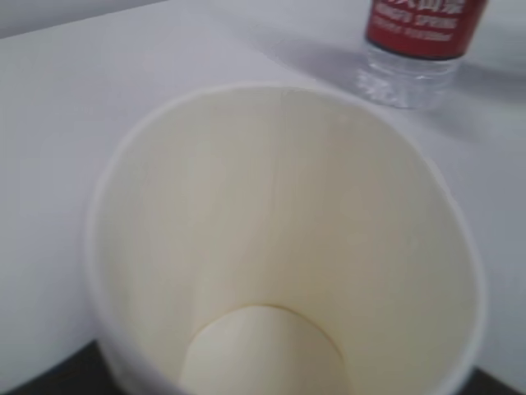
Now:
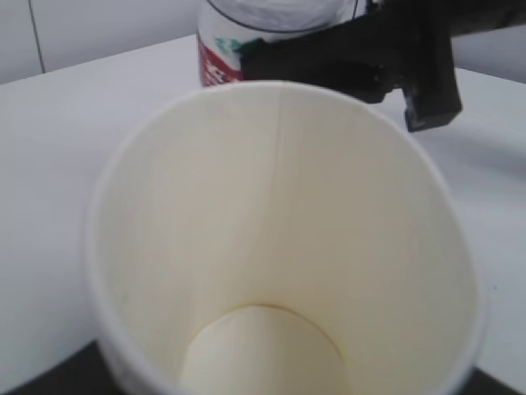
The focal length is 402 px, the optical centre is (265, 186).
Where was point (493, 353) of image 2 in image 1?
out of view
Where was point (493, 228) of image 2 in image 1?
out of view
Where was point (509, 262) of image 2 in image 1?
out of view
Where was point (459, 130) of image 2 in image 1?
out of view
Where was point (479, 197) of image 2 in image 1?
out of view
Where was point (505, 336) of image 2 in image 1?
out of view
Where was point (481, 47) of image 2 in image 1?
out of view
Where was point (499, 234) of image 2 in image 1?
out of view
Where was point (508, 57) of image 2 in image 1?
out of view
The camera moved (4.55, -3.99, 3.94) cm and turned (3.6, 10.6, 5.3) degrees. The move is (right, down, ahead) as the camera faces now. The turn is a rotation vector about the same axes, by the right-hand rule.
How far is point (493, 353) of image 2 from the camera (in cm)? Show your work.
Same point in image 1: out of view, so can't triangulate
Depth ≈ 24.1 cm
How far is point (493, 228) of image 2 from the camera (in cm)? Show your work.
Same point in image 1: out of view, so can't triangulate
Depth ≈ 35.3 cm
